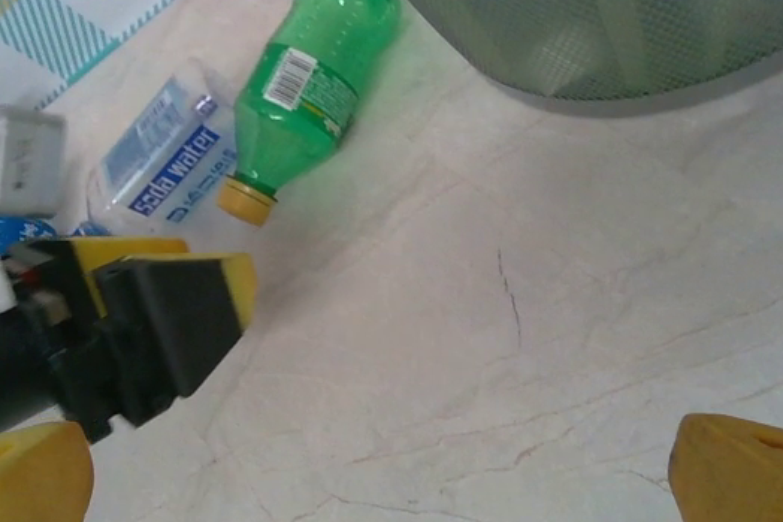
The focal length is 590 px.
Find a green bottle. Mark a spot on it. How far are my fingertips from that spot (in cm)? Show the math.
Where the fingertips would meet: at (379, 452), depth ≈ 9.3 cm
Green bottle: at (295, 108), depth ≈ 30.8 cm
Forward = object depth - fingertip depth = 30.8 - 9.3 = 21.5 cm
Right of the fingertips ≈ -4.1 cm
Down from the fingertips ≈ -9.9 cm
Straight-line distance = √(forward² + right² + down²) = √(21.5² + (-4.1)² + (-9.9)²) = 24.0 cm
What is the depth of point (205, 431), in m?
0.330
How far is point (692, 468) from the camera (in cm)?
8.8
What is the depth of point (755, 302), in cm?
20.4
